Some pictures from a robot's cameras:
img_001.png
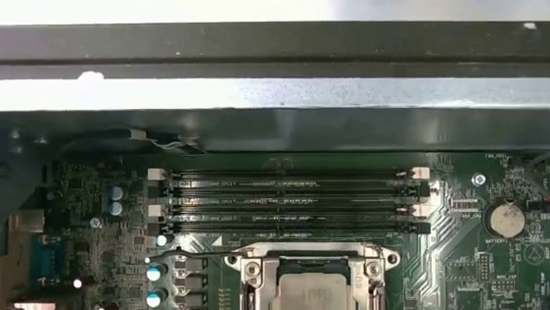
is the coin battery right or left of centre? right
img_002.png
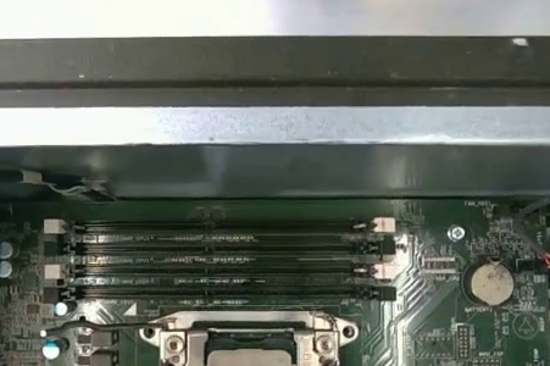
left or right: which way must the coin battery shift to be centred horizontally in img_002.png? left
